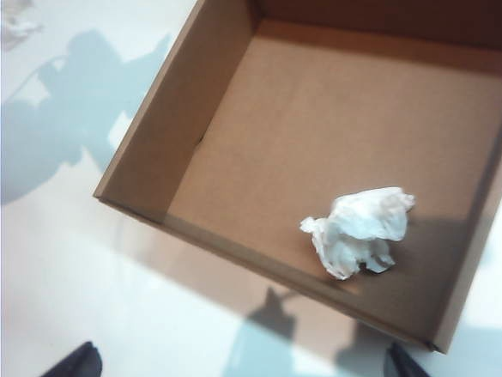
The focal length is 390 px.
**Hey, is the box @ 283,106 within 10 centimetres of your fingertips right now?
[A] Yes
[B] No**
[B]

